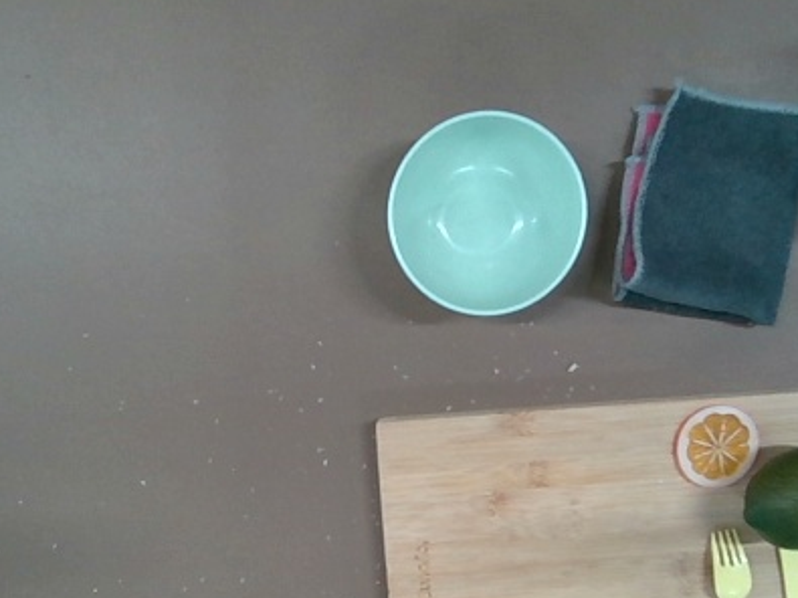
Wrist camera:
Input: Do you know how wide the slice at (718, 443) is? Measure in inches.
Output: 2.3
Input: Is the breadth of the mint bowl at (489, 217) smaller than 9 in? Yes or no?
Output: yes
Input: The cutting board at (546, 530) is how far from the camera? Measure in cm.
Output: 55.2
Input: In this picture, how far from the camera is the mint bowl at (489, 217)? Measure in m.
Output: 0.509
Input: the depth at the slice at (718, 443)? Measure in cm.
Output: 53.5
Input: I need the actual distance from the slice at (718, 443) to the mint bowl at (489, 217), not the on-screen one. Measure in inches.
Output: 8.6
